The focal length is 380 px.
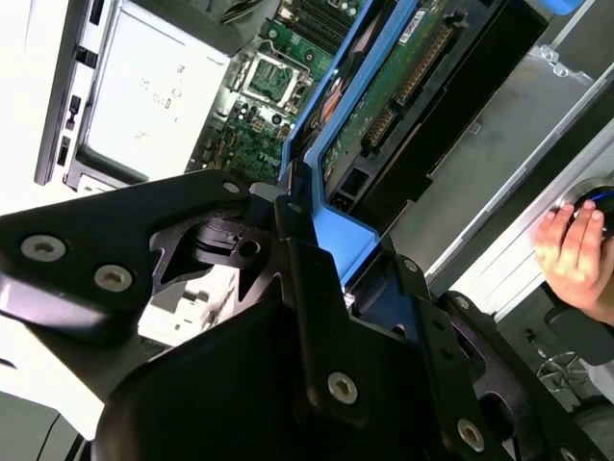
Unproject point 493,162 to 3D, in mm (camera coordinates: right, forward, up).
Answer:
(181, 368, 66)

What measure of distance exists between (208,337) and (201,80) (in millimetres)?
243

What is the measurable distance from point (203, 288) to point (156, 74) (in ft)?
1.17

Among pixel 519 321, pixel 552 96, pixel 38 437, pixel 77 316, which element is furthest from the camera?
pixel 519 321

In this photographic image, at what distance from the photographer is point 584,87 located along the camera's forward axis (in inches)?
11.07

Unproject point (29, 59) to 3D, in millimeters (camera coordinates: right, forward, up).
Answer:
(-297, 401, 183)

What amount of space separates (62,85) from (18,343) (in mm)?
256

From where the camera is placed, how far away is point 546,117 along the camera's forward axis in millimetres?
311

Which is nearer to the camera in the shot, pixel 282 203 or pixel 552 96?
pixel 282 203

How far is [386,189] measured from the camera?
13.7 cm

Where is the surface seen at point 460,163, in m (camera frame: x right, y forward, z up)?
(0.170, 0.419, 0.074)

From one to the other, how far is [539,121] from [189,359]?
354 mm

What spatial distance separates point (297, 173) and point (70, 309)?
0.10 m

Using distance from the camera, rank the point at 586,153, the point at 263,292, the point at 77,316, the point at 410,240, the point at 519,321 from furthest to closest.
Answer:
the point at 519,321, the point at 586,153, the point at 410,240, the point at 263,292, the point at 77,316

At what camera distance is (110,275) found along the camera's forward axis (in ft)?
0.22

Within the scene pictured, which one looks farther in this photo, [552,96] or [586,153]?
[586,153]

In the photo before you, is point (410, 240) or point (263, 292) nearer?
point (263, 292)

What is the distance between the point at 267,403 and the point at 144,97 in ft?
0.89

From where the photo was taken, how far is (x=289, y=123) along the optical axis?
428 mm

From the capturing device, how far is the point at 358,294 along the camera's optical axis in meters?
0.14

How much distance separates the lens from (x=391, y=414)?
0.07m

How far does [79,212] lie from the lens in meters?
0.08

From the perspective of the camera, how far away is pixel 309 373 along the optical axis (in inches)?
2.56
